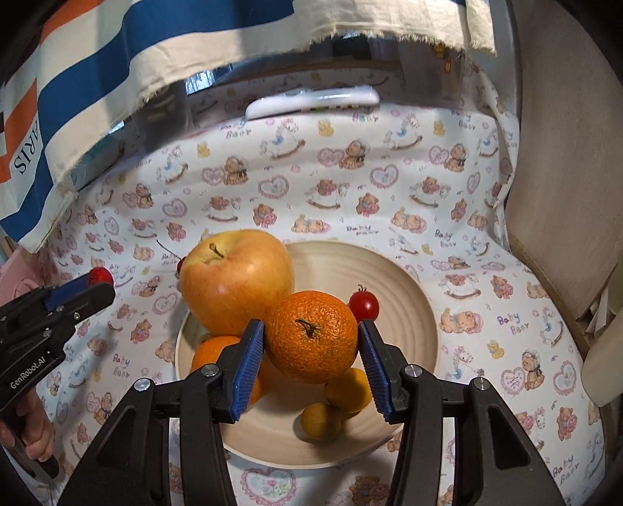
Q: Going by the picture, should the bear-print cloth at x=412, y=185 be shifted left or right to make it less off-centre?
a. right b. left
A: b
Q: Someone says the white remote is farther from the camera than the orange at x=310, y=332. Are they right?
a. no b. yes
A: b
